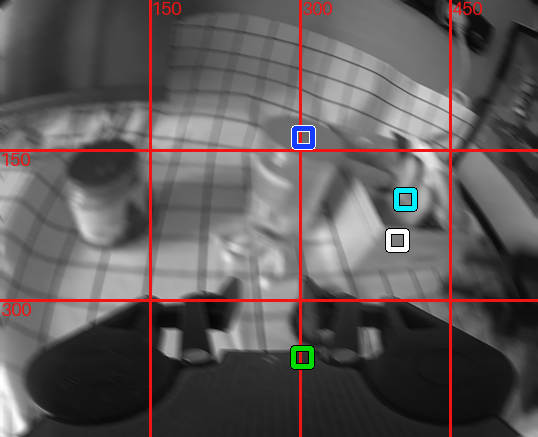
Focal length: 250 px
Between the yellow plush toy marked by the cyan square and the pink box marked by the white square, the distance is 7.2 centimetres.
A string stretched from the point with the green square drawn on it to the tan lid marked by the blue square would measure 17.8 centimetres.
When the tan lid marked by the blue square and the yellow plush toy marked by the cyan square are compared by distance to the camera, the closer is the tan lid.
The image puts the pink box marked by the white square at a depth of 21.1 centimetres.
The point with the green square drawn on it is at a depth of 6.3 centimetres.
